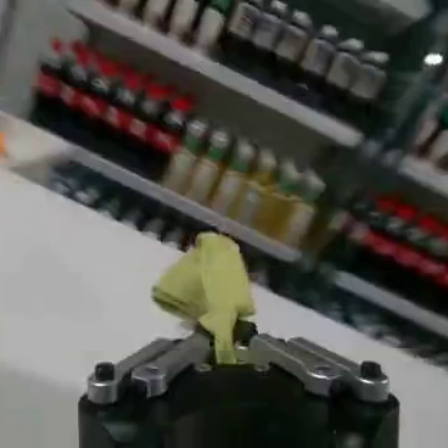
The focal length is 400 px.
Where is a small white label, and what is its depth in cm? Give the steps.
Pixel: (184, 158)
Endpoints: (172, 188), (186, 151)
Size in the image = sqrt((186 - 172)^2 + (188 - 151)^2) = 40 px
Real size: about 11.2 cm
Distance = focal length * real size / size in the image = 400 * 11.2 / 40 = 112.0 cm
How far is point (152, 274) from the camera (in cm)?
52.2
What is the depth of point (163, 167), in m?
1.142
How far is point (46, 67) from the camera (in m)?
1.065
